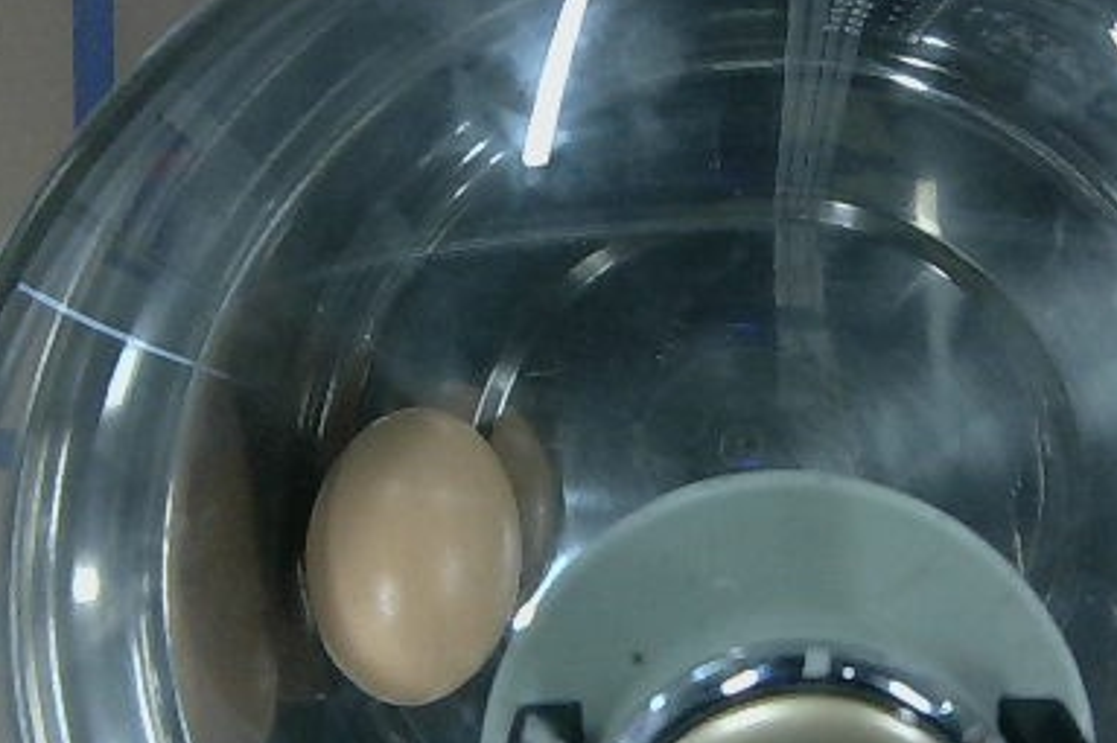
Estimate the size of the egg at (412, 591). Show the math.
Physical size ~ 5.7 cm
Endpoints: (412, 409), (412, 703)
Apparent size = 703 - 409 = 294 px
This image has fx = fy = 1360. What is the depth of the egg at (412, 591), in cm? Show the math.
Depth = focal length * physical size / apparent size = 1360 * 5.7 / 294 = 26.4 cm
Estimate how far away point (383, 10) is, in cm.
20.5
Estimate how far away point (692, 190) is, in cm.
28.6
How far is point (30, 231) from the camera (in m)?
0.188
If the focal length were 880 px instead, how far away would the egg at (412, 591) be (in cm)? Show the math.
Depth = focal length * physical size / apparent size = 880 * 5.7 / 294 = 17.1 cm
